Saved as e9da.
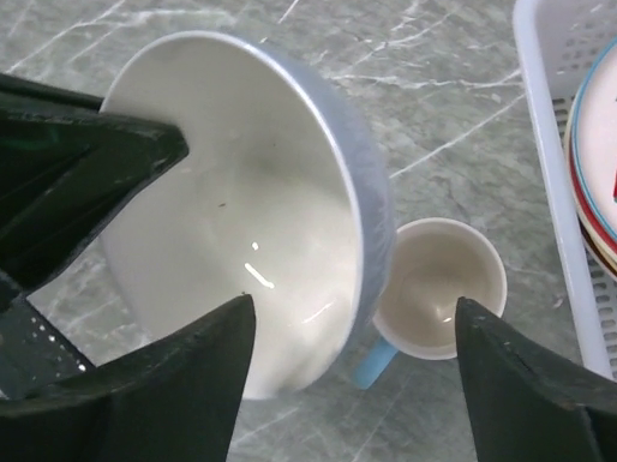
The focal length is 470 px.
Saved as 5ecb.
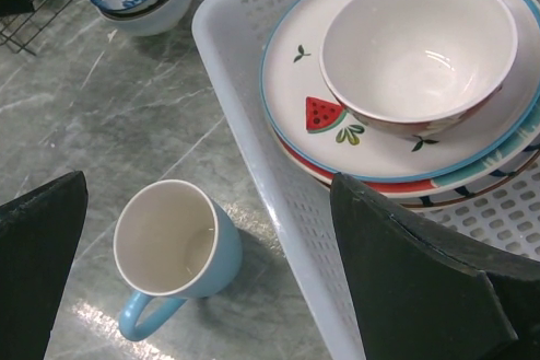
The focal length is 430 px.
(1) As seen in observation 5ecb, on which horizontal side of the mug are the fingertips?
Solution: right
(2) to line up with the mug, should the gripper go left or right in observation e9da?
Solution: right
